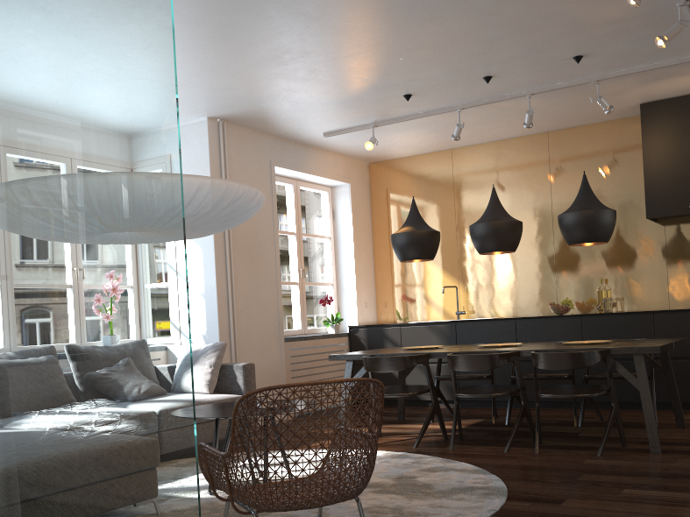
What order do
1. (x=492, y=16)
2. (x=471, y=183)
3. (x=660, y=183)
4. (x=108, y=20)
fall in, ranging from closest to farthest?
(x=108, y=20) → (x=492, y=16) → (x=660, y=183) → (x=471, y=183)

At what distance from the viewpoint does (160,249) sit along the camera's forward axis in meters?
2.35

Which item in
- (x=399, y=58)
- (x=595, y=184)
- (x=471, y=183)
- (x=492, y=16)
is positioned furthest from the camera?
(x=471, y=183)

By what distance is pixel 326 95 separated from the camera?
6.45 m

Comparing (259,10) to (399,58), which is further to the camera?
(399,58)

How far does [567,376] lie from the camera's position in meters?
6.24

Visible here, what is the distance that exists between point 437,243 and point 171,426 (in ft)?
14.2

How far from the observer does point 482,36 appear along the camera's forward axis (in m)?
5.31

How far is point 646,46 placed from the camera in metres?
5.71

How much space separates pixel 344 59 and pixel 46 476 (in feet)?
12.5

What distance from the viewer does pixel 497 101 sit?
22.3ft

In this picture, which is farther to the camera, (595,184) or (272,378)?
(595,184)

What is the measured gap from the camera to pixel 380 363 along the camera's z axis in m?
5.64

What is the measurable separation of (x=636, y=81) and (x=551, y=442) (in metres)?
3.14

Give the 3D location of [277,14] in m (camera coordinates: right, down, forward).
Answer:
(-0.40, -1.44, 4.74)

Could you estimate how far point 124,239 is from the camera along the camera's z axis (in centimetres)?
243

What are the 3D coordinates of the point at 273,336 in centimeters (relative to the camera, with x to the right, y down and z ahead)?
(-68, 74, 738)

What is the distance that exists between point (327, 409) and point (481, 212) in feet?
19.1

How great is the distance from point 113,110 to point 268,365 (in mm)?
5023

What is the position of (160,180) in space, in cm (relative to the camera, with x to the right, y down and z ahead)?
(-56, -23, 236)

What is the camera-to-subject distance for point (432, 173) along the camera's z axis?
886 centimetres

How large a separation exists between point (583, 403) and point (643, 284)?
6.45 ft

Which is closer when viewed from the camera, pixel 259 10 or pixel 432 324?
pixel 259 10
